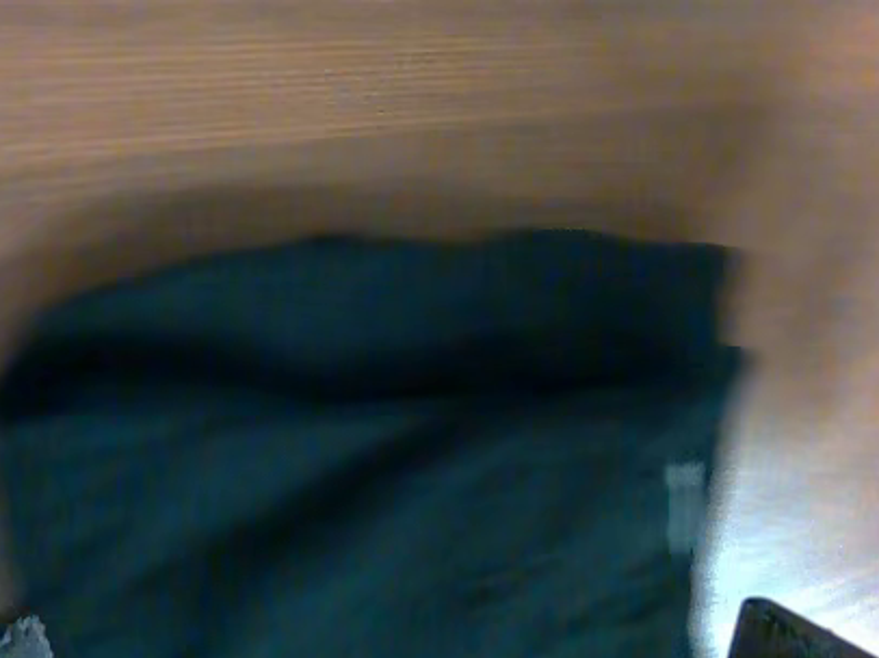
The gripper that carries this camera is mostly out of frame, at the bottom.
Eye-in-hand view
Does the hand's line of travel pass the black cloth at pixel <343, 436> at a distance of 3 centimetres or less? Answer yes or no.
no

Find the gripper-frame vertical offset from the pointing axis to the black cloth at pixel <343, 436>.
4.5 centimetres down

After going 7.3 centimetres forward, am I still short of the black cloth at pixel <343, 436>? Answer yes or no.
yes

